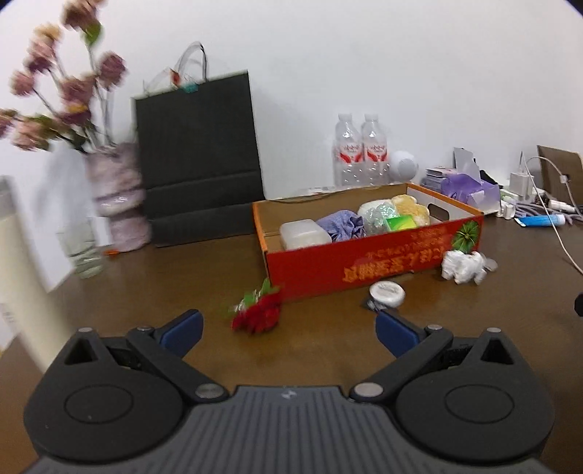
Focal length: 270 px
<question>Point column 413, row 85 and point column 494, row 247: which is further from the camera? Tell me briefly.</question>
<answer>Point column 413, row 85, I'd say.</answer>
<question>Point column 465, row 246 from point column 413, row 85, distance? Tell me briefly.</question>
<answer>Somewhere around 49.5 centimetres.</answer>
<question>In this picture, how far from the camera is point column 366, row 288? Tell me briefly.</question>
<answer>Close to 32.9 centimetres.</answer>
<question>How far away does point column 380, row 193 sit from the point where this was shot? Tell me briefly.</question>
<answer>That's 52.8 centimetres.</answer>
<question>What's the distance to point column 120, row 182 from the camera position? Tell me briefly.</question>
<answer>Maybe 48.1 centimetres.</answer>
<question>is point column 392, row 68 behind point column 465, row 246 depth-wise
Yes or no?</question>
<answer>yes</answer>
